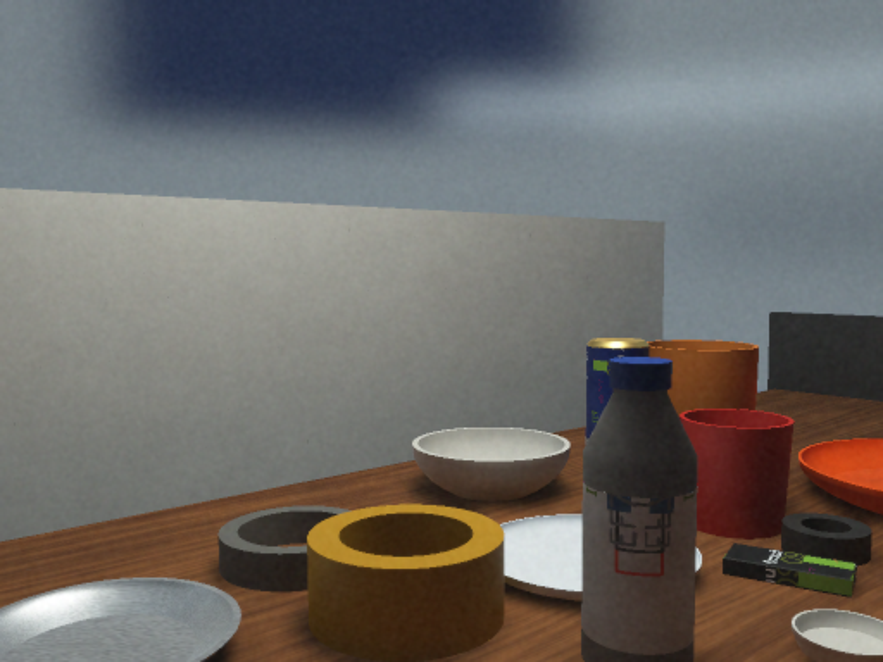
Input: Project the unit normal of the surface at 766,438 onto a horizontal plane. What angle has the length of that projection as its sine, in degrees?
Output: 87
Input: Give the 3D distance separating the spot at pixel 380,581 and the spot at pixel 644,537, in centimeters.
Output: 13.1
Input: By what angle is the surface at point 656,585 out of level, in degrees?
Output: 90
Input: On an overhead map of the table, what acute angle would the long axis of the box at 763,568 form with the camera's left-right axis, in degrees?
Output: 31
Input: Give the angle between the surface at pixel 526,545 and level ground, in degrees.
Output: 2
